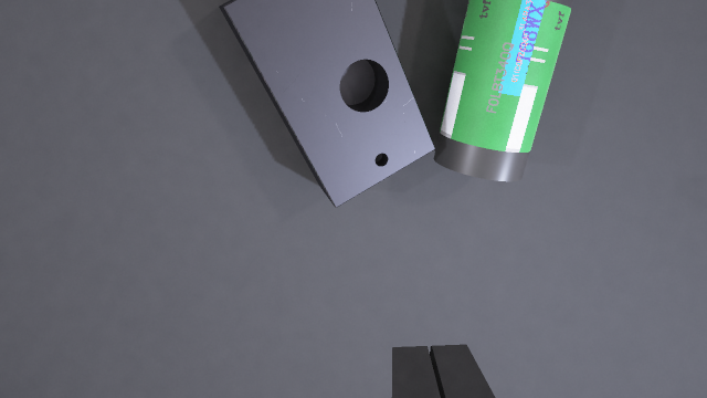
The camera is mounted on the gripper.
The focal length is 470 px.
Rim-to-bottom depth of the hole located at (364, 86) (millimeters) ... 18
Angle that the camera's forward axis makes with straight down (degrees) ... 28
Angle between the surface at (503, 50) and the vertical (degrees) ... 51
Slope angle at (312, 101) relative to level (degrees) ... 0
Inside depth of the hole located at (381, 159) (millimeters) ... 8
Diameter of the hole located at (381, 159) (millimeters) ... 7
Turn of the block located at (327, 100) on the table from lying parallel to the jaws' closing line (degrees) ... 66
